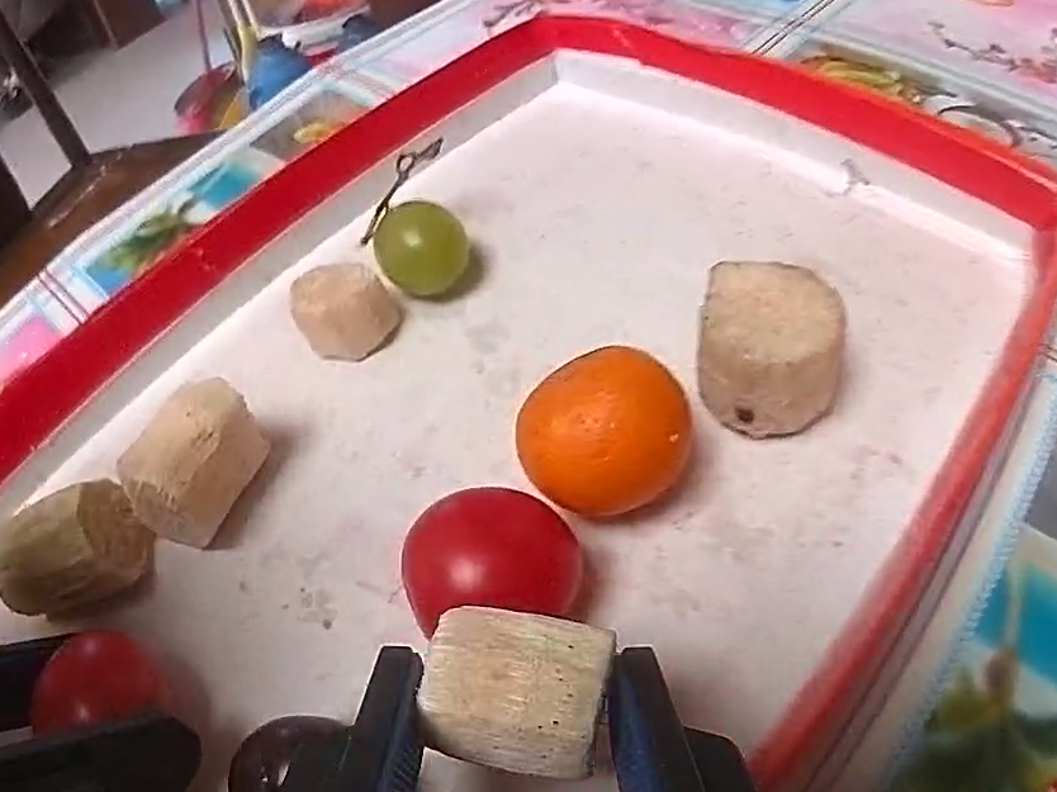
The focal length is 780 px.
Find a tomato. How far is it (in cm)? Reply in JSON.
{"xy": [488, 544], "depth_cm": 13.1}
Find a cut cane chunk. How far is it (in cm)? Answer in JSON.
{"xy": [199, 453], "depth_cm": 15.8}
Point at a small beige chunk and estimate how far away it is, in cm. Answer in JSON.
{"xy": [769, 332], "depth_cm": 14.6}
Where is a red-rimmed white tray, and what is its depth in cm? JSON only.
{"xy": [608, 161], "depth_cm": 23.6}
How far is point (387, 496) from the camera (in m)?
0.173
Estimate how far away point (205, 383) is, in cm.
16.7
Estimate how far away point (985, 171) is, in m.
0.176
